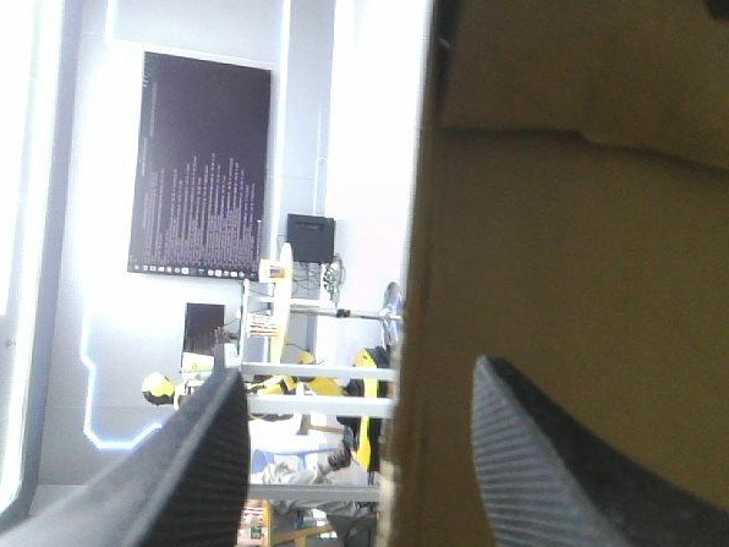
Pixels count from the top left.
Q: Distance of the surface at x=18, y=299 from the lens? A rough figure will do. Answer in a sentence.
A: From where the picture was taken, the surface at x=18, y=299 is about 4.16 m away.
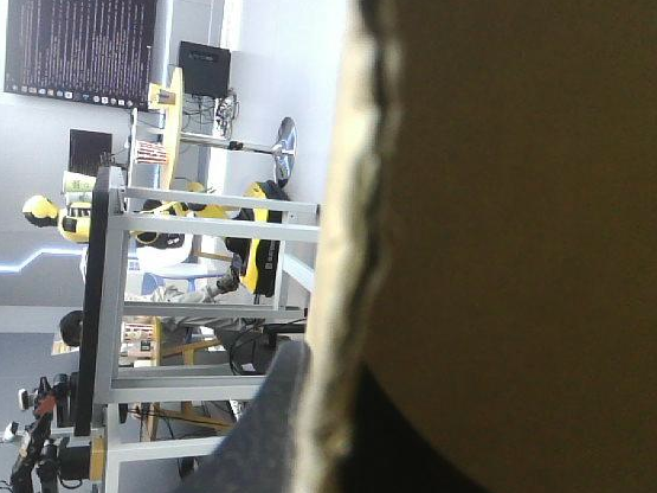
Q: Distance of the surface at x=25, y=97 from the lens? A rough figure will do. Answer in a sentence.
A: From where the picture was taken, the surface at x=25, y=97 is about 4.46 m away.
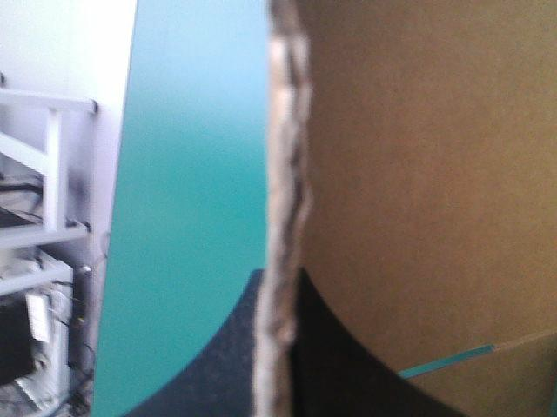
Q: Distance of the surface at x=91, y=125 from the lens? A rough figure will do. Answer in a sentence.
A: From where the picture was taken, the surface at x=91, y=125 is about 1.14 m away.
